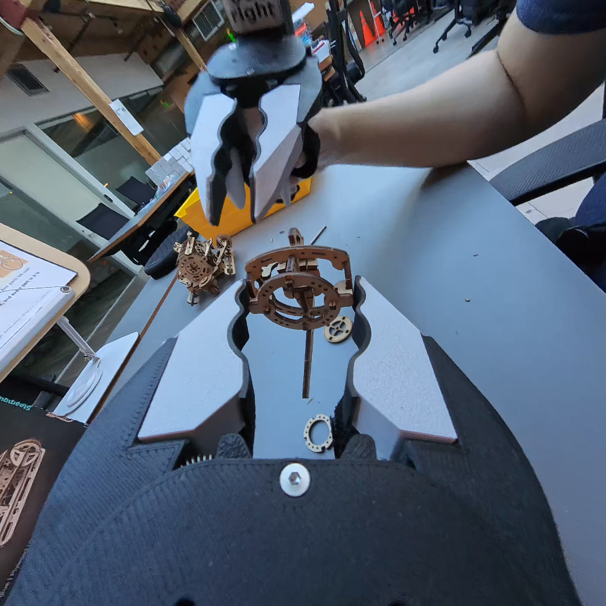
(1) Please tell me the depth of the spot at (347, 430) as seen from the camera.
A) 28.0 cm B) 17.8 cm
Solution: B
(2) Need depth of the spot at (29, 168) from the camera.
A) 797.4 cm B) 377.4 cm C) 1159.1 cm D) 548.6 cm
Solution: B
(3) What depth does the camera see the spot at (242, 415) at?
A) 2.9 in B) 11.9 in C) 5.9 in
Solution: A
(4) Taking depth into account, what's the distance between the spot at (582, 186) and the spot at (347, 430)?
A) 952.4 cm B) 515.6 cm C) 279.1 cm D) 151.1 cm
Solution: D
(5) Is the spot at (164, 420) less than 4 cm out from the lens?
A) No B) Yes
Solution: A
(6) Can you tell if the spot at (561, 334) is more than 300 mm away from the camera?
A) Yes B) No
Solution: B
